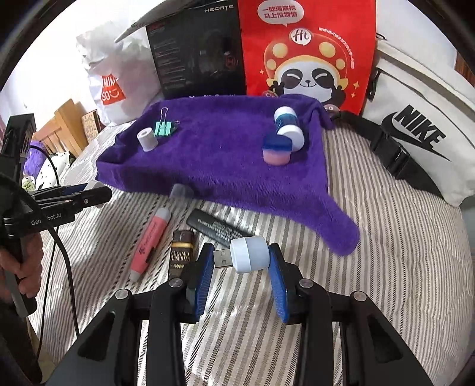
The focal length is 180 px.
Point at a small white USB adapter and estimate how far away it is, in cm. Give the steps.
Position in the image: (248, 254)
Edge pixels: (239, 238), (243, 273)
Size in pixels = sqrt((243 - 239)^2 + (273 - 238)^2) = 35 px
Physical size ≈ 2.3 cm
Depth = focal length * physical size / size in pixels = 180 * 2.3 / 35 = 11.8 cm
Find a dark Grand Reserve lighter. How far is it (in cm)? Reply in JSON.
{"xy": [182, 244], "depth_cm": 16.7}
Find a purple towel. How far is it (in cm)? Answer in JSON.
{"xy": [213, 153], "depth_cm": 24.9}
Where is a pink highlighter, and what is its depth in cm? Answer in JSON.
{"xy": [150, 239], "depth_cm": 17.1}
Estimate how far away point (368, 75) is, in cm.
19.8
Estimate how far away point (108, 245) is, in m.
0.18
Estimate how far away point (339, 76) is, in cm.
22.3
